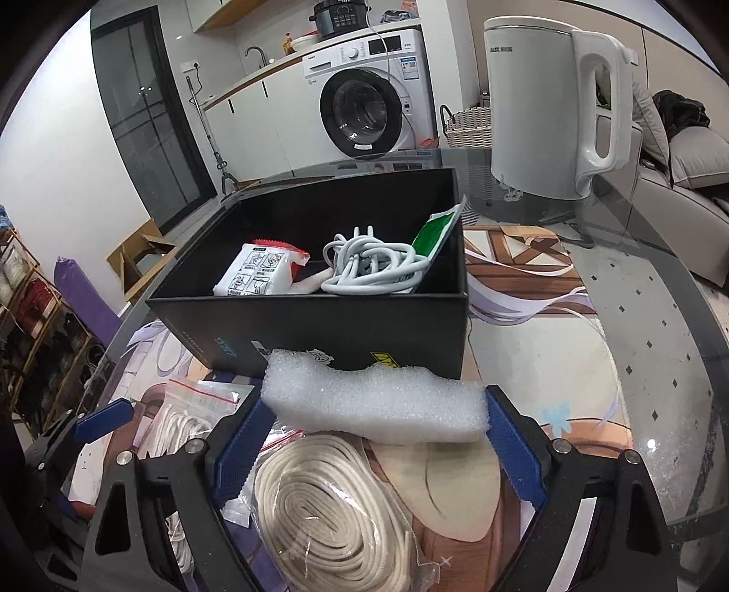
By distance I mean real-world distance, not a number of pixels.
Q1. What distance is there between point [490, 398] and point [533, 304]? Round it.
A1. 10cm

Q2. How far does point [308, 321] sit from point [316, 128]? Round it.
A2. 165cm

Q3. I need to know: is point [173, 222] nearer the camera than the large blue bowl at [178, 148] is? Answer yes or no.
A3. I can't find the large blue bowl in this picture.

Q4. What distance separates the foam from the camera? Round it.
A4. 10cm

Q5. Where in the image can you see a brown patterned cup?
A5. I can't answer that: there isn't a brown patterned cup in the photo.

